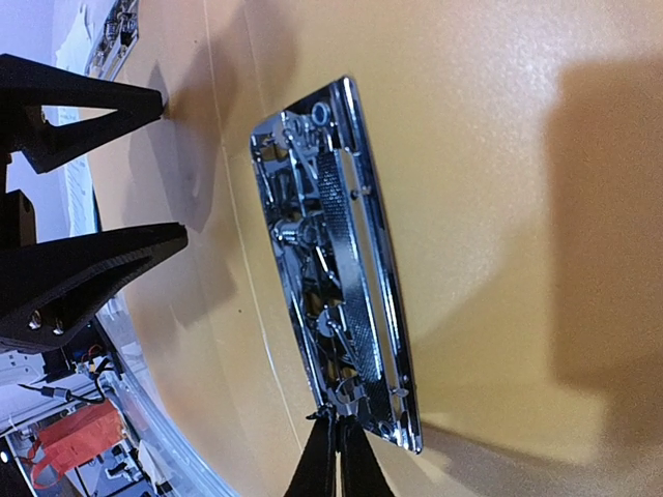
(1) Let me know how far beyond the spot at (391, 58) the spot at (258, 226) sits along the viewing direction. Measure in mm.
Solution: 42mm
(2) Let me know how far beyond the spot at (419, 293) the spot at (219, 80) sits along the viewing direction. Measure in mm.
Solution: 27mm
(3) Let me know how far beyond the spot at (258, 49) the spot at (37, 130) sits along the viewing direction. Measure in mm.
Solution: 23mm
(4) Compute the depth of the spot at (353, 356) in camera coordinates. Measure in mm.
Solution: 85mm
